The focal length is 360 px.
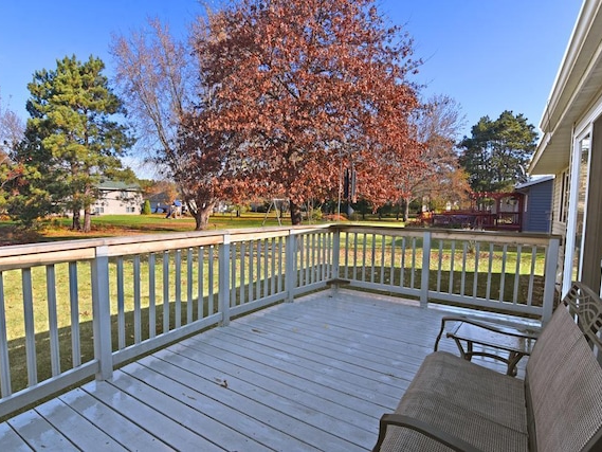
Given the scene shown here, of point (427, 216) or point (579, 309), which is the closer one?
point (579, 309)

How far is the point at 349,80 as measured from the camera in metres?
7.06

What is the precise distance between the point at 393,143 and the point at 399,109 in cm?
74

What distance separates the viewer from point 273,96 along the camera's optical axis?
7358 millimetres

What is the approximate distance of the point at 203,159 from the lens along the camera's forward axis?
796 cm

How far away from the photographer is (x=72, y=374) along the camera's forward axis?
2213mm

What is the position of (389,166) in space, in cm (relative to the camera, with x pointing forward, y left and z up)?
(790, -192, 128)

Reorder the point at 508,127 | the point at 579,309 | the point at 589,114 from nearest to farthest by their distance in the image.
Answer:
1. the point at 579,309
2. the point at 589,114
3. the point at 508,127

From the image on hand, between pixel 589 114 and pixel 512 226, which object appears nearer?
pixel 589 114

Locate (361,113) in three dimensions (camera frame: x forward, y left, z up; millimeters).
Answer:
(7137, -1178, 2200)

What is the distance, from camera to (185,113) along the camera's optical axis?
10.5 m

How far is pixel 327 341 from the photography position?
128 inches

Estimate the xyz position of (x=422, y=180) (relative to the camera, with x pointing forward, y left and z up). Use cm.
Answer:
(1895, -629, 236)

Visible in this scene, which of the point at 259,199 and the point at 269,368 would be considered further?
the point at 259,199

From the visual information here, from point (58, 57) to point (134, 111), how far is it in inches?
169

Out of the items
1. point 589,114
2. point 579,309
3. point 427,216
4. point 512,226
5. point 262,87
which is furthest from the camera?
point 427,216

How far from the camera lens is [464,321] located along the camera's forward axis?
232cm

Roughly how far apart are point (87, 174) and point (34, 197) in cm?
224

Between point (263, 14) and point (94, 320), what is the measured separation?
22.5 feet

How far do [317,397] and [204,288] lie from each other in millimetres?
4149

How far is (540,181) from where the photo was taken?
50.1ft

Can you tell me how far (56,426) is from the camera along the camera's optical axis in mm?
1916

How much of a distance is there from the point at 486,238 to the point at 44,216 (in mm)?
16424
